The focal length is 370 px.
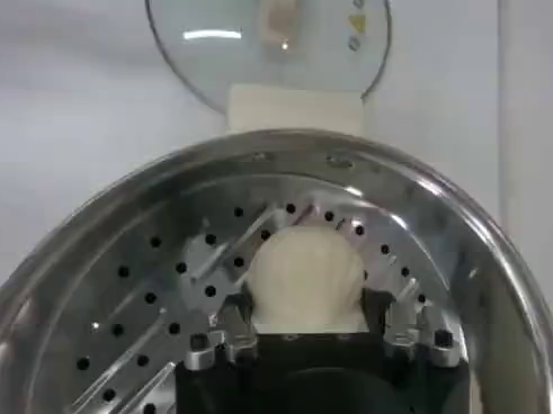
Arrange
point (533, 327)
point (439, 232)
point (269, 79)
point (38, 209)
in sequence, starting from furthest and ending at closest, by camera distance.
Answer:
point (269, 79)
point (38, 209)
point (439, 232)
point (533, 327)

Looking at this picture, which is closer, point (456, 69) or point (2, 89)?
point (2, 89)

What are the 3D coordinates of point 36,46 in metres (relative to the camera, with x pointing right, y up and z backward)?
(-0.238, 0.159, -0.373)

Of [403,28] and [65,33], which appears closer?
[65,33]

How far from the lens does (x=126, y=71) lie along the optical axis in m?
0.387

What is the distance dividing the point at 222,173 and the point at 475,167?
36.4 cm

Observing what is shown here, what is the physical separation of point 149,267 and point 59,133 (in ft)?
0.734

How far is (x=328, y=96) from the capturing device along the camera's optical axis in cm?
20.9

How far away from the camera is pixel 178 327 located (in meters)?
0.223

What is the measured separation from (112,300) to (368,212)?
173mm

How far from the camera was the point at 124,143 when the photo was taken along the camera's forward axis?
376mm

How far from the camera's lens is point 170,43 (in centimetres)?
39.8

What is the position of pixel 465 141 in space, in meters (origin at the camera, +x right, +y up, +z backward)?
(0.241, 0.084, -0.457)

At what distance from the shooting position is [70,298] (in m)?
0.210

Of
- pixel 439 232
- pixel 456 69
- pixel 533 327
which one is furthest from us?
pixel 456 69

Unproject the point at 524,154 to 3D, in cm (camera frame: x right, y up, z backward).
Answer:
(32.6, 6.9, -46.7)

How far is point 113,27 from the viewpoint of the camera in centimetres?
39.1

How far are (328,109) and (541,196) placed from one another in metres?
0.403

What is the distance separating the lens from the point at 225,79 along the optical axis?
1.321 ft

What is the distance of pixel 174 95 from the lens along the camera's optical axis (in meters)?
0.392

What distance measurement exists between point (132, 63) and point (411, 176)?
0.326 metres

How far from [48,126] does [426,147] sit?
1.356 ft

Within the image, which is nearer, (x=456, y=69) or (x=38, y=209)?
(x=38, y=209)
